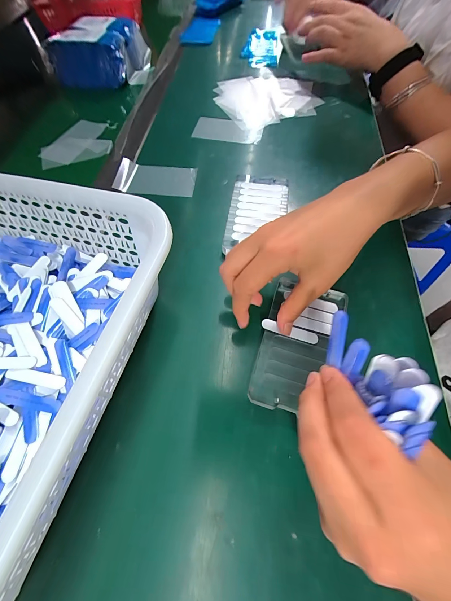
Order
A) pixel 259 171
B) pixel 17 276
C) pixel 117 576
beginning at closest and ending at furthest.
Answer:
pixel 117 576, pixel 17 276, pixel 259 171

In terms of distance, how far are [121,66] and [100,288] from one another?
0.438 m

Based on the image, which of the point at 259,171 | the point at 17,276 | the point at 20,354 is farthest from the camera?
the point at 259,171

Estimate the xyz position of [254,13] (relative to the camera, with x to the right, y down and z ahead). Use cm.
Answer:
(7.2, -70.6, 65.0)

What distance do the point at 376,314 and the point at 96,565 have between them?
0.992 feet

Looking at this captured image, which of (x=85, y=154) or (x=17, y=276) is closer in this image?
(x=17, y=276)

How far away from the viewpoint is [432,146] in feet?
0.780

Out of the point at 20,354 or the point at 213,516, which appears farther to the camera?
the point at 20,354

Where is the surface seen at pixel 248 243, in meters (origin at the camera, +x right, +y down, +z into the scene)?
(0.018, -0.045, 0.208)

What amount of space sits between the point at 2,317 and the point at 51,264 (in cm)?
6.2

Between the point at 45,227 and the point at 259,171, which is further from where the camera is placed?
the point at 259,171

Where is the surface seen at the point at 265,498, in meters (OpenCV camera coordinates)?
(0.029, 0.144, 0.192)

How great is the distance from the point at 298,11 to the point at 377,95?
25.8cm

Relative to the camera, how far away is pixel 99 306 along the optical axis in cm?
23.6

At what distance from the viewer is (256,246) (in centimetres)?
20.2

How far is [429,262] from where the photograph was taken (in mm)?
922

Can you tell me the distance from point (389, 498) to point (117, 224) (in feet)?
0.809

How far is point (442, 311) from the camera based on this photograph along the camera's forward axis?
2.739 ft

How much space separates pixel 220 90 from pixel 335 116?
7.78 inches

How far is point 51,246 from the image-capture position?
26.3cm

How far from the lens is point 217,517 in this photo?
0.187 metres

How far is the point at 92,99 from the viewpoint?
1.596ft

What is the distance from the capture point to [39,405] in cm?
20.7
